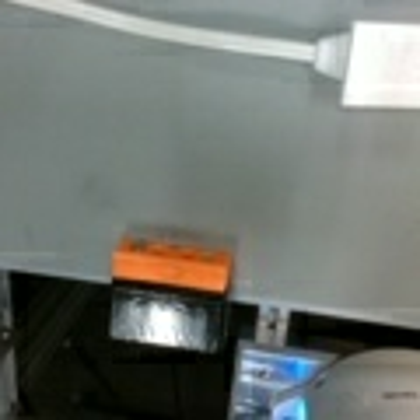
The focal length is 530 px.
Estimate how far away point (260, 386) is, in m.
0.42
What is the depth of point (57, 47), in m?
0.24
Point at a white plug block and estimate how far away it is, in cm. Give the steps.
Location: (383, 57)
Endpoints: (381, 26), (381, 106)
Apparent span = 106 - 26 = 80 px
Physical span ≈ 2.8 cm
Depth = focal length × physical span / apparent span = 530 × 2.8 / 80 = 18.6 cm
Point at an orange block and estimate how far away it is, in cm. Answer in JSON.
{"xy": [145, 260], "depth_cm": 25.8}
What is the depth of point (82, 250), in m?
0.28
